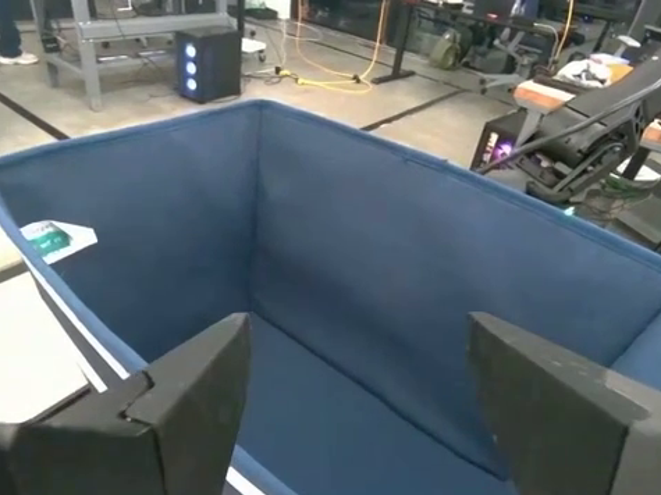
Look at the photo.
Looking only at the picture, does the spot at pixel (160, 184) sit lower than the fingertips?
No.
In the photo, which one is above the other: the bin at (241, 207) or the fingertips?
The bin at (241, 207).
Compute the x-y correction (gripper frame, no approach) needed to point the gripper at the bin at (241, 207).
Left by 9.6 cm, then down by 5.9 cm.
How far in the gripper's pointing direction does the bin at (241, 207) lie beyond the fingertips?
Approximately 36.0 cm.
